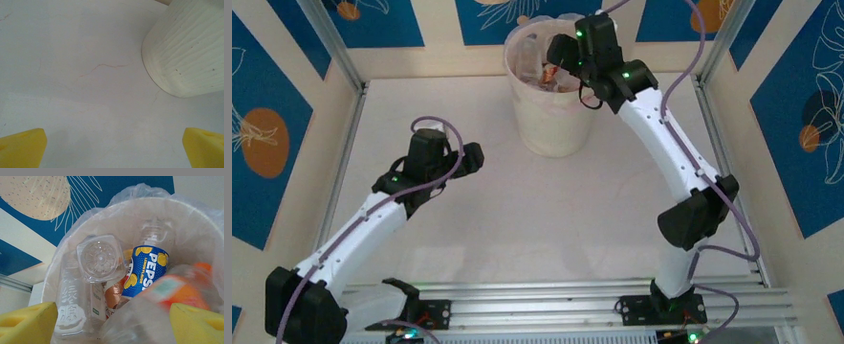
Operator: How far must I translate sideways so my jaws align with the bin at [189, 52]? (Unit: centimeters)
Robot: Right: 13.7 cm.
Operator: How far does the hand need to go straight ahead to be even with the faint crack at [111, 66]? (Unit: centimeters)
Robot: 23.6 cm.
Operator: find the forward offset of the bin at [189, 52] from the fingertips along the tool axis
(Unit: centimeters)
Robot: 18.0 cm.
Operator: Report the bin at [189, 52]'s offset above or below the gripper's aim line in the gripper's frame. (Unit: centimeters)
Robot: Up: 1.5 cm.
